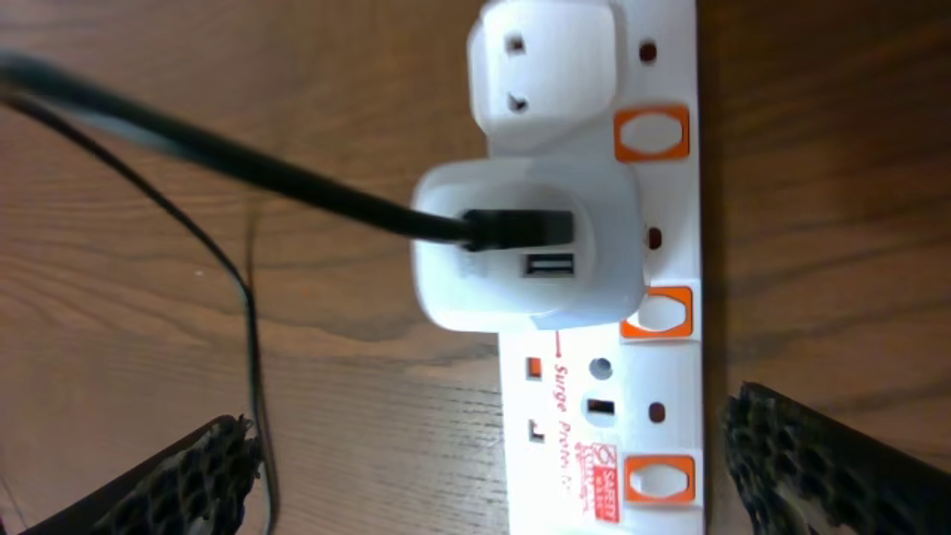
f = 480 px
Prompt: Does the TCP fall short of the white adapter near (559, 287) after 80 mm along its heading? Write 1 for yes and 0 for no.
Response: 0

Prompt: Looking at the image, is the white adapter near (559, 287) situated on the gripper's left or right?
Response: It's right for the white adapter near (559, 287).

Prompt: Per the end effector's camera, does it need to go up or down to point at the white adapter near (559, 287)?
Response: Should be up.

